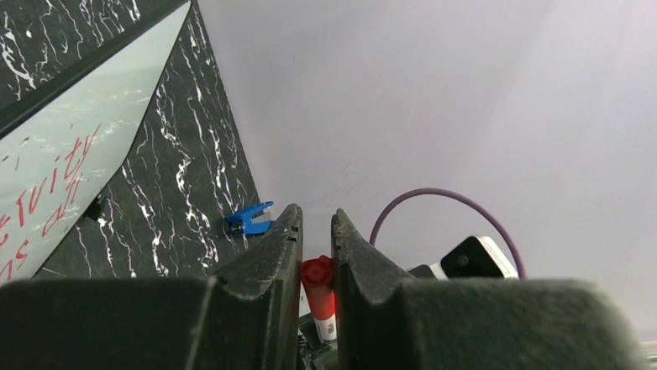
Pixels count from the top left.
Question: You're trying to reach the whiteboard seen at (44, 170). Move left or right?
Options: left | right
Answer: left

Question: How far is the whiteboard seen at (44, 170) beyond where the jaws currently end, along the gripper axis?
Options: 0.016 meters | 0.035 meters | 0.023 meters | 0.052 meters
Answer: 0.035 meters

